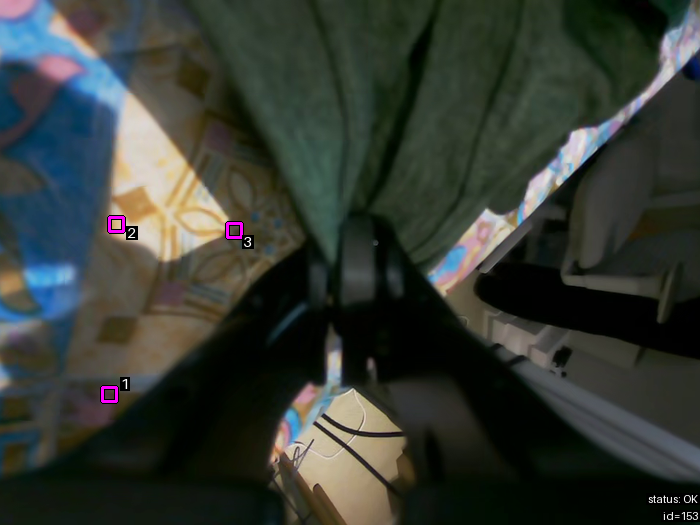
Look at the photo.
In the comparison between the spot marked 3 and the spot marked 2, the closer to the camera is the spot marked 2.
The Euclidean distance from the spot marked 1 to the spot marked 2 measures 1.9 in.
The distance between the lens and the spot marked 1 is 4.2 in.
